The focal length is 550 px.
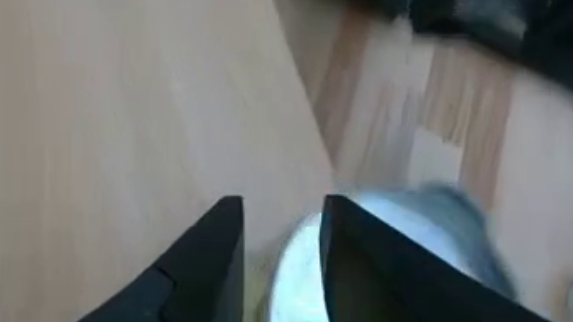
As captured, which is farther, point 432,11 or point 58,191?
point 432,11

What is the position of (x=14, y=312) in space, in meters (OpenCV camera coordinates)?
(-0.097, 0.054, 0.191)

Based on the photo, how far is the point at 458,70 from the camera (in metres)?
0.496

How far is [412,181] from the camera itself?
44.4 cm

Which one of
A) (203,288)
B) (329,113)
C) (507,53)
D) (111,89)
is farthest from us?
(507,53)

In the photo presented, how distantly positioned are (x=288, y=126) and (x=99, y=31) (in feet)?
0.309

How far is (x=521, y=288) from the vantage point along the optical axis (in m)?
0.449

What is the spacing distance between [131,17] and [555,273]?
1.286 feet

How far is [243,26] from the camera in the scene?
0.258 meters

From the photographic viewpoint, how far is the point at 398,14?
468mm

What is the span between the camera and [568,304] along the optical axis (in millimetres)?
458

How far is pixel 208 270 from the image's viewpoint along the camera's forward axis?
0.072 metres

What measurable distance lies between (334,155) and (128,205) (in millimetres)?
235

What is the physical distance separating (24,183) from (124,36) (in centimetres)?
7.7

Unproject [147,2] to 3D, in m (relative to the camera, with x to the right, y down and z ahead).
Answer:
(-0.065, -0.073, 0.245)

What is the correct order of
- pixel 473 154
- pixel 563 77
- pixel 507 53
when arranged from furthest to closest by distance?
pixel 507 53, pixel 473 154, pixel 563 77

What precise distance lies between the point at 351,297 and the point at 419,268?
0.72 inches

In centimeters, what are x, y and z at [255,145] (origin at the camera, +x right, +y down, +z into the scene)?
(-1.4, -0.7, 24.2)

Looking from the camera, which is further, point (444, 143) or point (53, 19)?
point (444, 143)

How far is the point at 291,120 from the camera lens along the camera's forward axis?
0.252 meters

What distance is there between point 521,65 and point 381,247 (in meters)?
0.494

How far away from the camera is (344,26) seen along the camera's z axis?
0.469m
